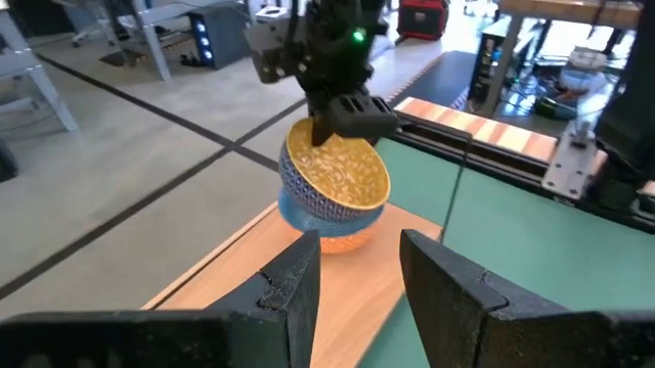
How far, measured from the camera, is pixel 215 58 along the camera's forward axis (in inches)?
128.47

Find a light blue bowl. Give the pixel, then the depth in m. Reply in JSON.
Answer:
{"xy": [307, 219], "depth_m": 0.324}

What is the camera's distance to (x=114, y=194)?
1939 millimetres

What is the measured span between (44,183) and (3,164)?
33.1 cm

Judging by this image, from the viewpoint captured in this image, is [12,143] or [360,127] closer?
[360,127]

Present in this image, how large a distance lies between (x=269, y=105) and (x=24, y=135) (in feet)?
6.226

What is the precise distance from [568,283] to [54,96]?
10.703 feet

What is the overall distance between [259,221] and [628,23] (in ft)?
5.329

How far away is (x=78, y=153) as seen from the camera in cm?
230.6

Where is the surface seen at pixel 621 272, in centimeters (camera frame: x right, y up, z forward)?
(36.4, -10.7, 40.9)

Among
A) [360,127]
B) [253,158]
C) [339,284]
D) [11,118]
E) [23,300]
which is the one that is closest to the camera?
[360,127]

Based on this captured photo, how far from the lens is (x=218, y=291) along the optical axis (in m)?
0.358

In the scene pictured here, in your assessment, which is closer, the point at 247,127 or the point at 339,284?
the point at 339,284

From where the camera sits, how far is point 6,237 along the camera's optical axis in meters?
1.719

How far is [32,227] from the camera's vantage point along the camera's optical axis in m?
1.768

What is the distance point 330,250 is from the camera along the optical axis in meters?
0.377

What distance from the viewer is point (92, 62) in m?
3.730

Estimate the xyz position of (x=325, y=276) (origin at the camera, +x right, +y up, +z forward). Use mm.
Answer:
(-5, -100, 370)
